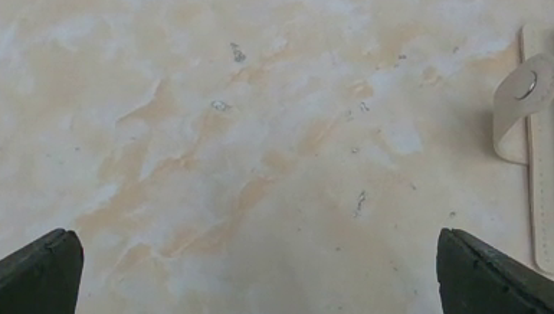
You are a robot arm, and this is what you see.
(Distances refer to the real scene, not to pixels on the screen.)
Based on this photo, what's the distance between pixel 302,61 and pixel 449,306?
around 14.3 cm

What's the range from the camera to pixel 43,195?
around 24.1 cm

Quick one: depth of pixel 61,128?
around 25.2 cm

What's the length of the vector from pixel 514,242 to pixel 53,173?
around 17.7 cm

what is distance of pixel 514,242 to the camera
around 22.6 cm

depth of pixel 302,61
around 25.9 cm

What distance is pixel 297,198 from the camera at?
around 23.6 cm

